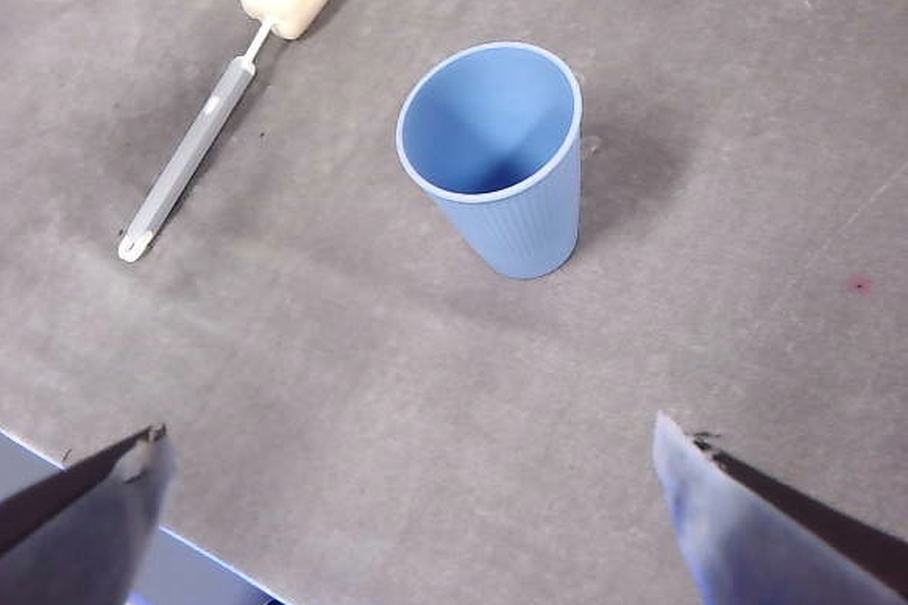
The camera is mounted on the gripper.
Which way would you flick the blue ribbed cup, left or right from the camera's view, to shrink its gap to the grey handle?
1: left
2: right
1
If the blue ribbed cup rolls and bumps the grey handle, does the grey handle get pushed right or left as the camera sees it?
1: right
2: left
2
